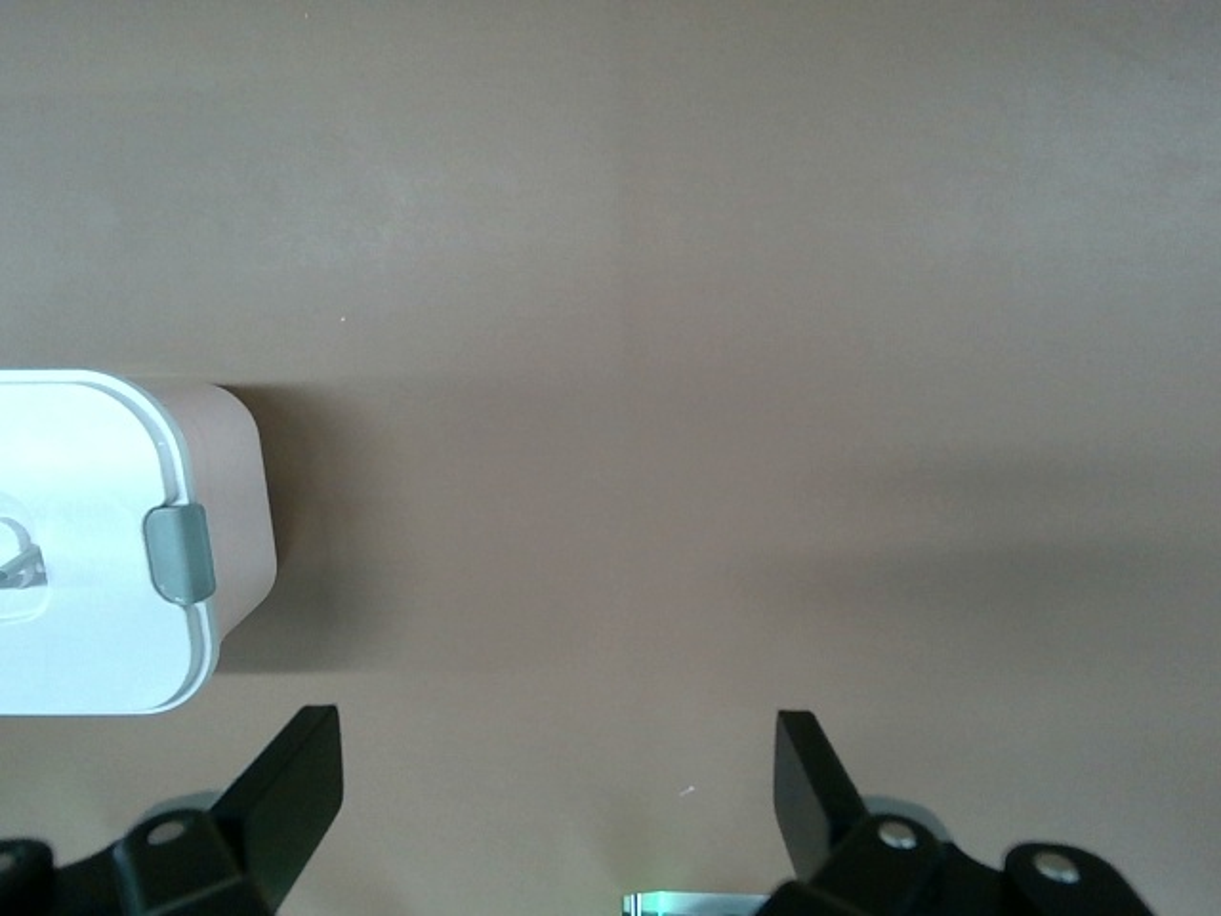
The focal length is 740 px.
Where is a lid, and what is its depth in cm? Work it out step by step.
Position in the image: (107, 630)
Edge pixels: (108, 376), (108, 712)
Span in the image = 712 - 376 = 336 px
Physical span ≈ 22.5 cm
Depth = focal length × physical span / span in the image = 740 × 22.5 / 336 = 49.6 cm
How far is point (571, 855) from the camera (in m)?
0.673
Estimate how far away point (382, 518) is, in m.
0.617
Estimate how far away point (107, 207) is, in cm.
57.9
